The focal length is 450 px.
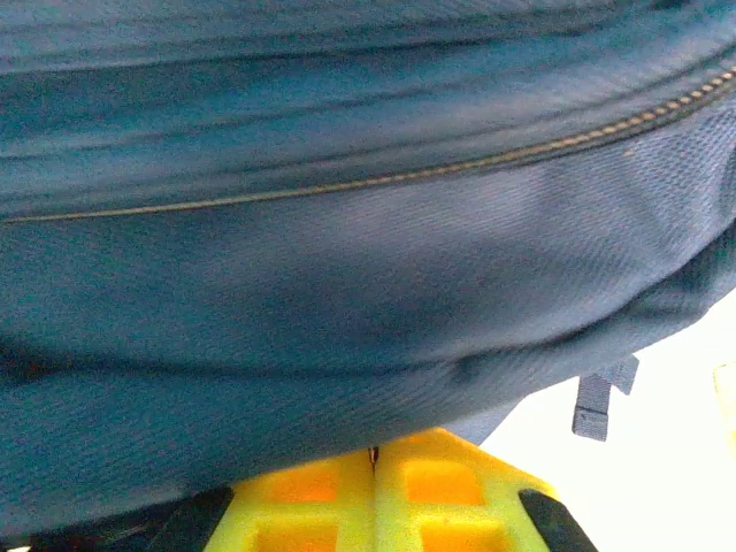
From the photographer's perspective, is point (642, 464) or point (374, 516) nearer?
point (374, 516)

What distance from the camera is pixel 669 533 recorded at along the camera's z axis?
266mm

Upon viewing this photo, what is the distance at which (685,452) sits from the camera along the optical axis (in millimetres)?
280

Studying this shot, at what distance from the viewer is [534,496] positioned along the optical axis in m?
0.060

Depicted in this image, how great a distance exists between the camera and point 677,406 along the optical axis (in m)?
0.284

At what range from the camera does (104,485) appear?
61mm

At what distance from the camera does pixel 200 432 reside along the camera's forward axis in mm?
64

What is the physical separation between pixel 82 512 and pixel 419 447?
1.98 inches

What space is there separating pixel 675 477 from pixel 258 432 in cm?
31.1

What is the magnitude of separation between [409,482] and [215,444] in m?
0.029

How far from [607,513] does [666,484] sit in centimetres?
5.0

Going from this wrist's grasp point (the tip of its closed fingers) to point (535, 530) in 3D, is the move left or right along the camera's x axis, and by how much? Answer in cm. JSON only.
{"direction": "right", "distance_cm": 1.9}

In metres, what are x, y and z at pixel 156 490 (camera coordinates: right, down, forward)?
(-0.030, 0.030, 0.062)

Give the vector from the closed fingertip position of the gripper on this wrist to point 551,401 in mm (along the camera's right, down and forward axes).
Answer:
(102, 37, 157)

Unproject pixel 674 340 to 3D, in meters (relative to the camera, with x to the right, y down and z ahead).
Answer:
(0.201, 0.043, 0.291)

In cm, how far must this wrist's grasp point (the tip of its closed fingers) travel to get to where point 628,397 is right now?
24.1

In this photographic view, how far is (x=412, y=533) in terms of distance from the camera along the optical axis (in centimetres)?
5.4

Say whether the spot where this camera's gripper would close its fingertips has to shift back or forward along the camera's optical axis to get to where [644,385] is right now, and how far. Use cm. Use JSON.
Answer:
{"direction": "forward", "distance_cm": 18.3}

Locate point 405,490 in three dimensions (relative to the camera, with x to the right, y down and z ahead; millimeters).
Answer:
(5, 30, 63)

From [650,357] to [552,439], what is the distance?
3.64 inches

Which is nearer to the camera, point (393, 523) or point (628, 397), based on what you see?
point (393, 523)

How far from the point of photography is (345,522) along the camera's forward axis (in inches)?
2.19

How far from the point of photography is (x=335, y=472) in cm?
6.8

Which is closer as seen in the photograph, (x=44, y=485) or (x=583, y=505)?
(x=44, y=485)
